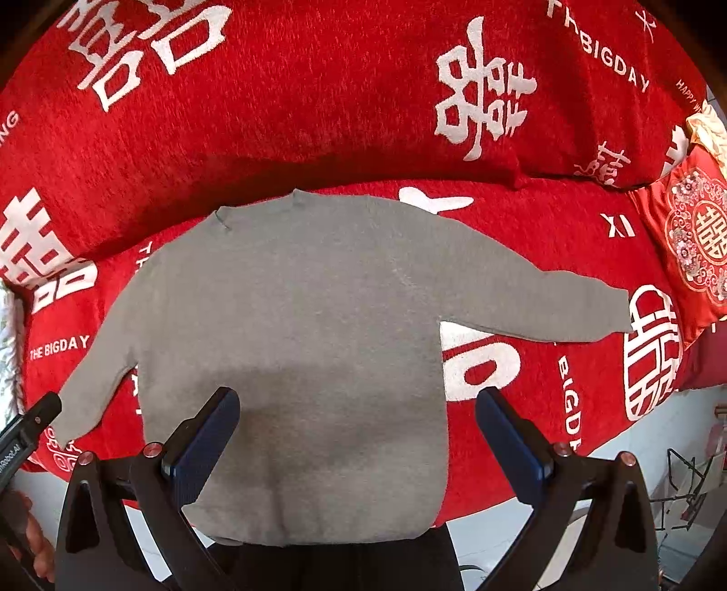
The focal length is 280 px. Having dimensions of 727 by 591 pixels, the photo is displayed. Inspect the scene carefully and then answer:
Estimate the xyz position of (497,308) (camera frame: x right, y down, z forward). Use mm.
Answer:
(187, -1, 351)

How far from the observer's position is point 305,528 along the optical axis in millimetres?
285

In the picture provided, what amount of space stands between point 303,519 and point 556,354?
1.399 ft

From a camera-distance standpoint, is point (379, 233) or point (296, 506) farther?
point (379, 233)

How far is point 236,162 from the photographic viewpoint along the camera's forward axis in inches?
12.37

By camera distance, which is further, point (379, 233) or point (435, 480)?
point (379, 233)

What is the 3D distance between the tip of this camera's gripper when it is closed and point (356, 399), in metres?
0.206

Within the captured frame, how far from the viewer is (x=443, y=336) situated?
34.2 cm

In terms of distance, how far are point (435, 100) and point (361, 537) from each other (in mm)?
580

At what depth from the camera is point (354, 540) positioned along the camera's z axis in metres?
0.284

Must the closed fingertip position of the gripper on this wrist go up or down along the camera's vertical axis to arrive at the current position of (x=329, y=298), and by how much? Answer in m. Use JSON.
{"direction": "up", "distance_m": 0.051}

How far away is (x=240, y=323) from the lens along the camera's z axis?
0.349 m

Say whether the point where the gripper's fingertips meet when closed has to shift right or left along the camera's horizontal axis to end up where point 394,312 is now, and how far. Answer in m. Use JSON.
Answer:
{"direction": "right", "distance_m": 0.042}

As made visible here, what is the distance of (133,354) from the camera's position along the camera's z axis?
1.115ft

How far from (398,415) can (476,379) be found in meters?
0.111

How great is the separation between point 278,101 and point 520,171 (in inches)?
16.76

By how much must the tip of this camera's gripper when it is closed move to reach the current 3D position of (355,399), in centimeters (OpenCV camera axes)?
(-0.6, 7.0, 19.4)

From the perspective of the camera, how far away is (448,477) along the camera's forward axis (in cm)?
30.5

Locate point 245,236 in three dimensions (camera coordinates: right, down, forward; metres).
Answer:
(-0.169, -0.109, 0.383)

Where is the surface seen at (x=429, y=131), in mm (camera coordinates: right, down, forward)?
(94, -242, 319)

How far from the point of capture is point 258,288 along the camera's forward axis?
1.186ft

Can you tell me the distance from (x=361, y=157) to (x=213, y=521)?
57.0 centimetres

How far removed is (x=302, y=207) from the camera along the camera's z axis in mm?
392

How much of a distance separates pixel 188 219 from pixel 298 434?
1.260 feet
